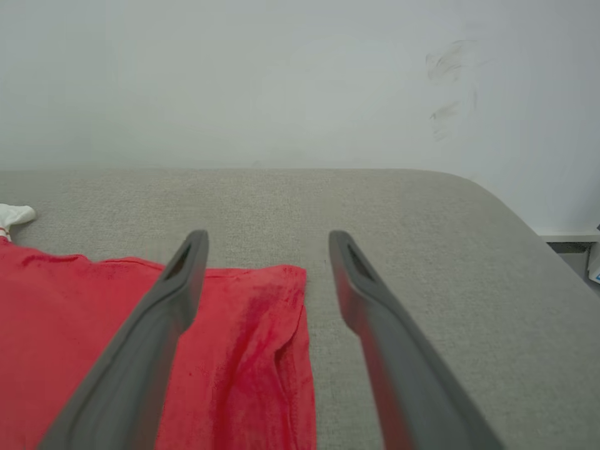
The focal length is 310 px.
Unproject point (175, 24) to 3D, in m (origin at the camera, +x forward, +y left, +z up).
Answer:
(0.455, 0.196, 0.318)

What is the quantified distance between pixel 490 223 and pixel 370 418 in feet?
0.887

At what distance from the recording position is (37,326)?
0.199m

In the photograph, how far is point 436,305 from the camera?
25.6cm

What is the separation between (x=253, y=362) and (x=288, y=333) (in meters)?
0.031

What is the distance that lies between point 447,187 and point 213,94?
40.4 centimetres

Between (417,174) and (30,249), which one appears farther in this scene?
(417,174)

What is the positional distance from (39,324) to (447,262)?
0.342 meters

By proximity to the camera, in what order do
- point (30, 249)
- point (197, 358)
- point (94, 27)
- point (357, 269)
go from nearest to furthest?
point (357, 269) → point (197, 358) → point (30, 249) → point (94, 27)

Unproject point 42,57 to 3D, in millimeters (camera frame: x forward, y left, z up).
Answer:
(454, 434, 285)

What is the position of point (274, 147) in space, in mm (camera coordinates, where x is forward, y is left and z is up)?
(600, 52, 153)

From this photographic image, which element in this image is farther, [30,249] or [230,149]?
[230,149]

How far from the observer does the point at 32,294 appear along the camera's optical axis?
0.715ft

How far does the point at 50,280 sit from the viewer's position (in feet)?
0.749

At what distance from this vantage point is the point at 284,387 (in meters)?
0.187

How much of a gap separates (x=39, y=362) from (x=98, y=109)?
49.5cm

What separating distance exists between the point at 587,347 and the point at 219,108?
0.560 metres

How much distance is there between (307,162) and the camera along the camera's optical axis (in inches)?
24.68

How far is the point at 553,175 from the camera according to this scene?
0.706 metres

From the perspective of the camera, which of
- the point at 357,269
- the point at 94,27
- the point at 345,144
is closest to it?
the point at 357,269

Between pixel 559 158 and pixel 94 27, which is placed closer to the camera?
pixel 94 27

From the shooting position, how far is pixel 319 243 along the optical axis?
0.299 meters

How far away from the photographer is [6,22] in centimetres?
41.6
